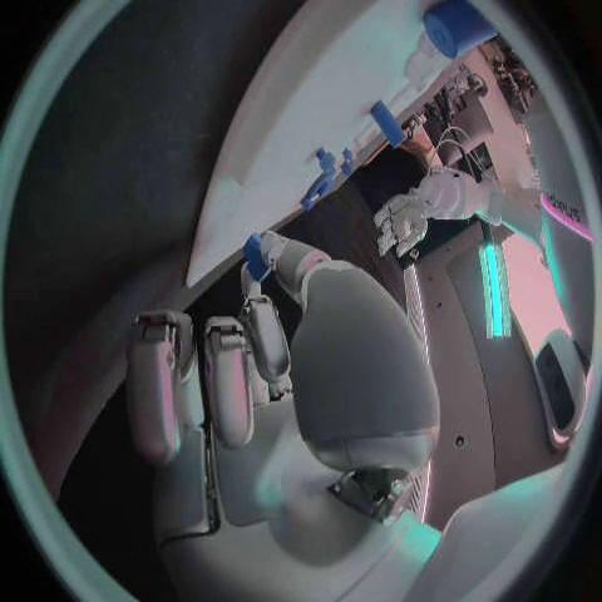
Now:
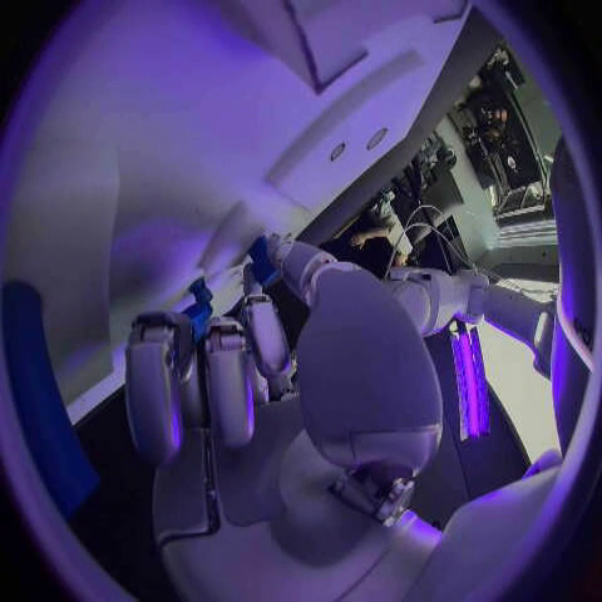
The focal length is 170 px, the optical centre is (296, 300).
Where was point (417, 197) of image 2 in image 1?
[447, 121]
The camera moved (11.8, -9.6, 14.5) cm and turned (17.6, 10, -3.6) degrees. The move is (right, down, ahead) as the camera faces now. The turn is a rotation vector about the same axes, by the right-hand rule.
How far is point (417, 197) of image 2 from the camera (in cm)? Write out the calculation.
Match in image 1: (447, 121)
Lens distortion: too large to triangulate
Depth by eye ≈ 52.3 cm
